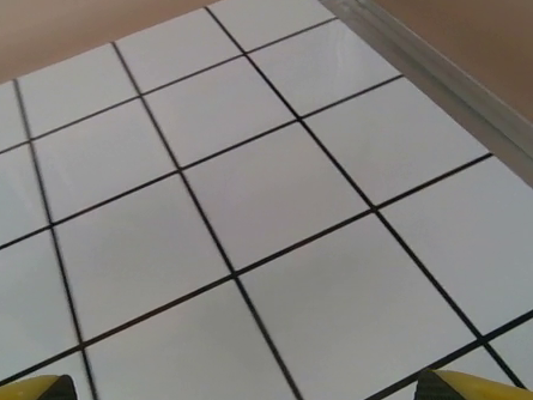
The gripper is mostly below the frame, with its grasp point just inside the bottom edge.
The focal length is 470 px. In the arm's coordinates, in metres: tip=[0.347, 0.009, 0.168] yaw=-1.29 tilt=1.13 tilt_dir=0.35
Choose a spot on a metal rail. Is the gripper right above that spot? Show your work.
Metal rail: at (476, 100)
Spot straight below the gripper: below the picture
Error right in the picture ≈ 0.155 m
Error up in the picture ≈ 0.258 m
Picture right, in the arm's axes = (cos(yaw), sin(yaw)) = (cos(-1.29), sin(-1.29)) = (0.277, -0.961)
Picture up, in the arm's axes = (-sin(yaw), cos(yaw)) = (0.961, 0.277)
Move = error right · picture right + error up · picture up = 0.155 · (0.277, -0.961) + 0.258 · (0.961, 0.277) = (0.291, -0.077) m
New position = tip + move = (0.347, 0.009) + (0.291, -0.077) = (0.638, -0.068) m
Length of the move = √(0.291² + (-0.077)²) = 0.301 m
Lined up (within 0.02 m)? 0.301 ≥ 0.02, so no
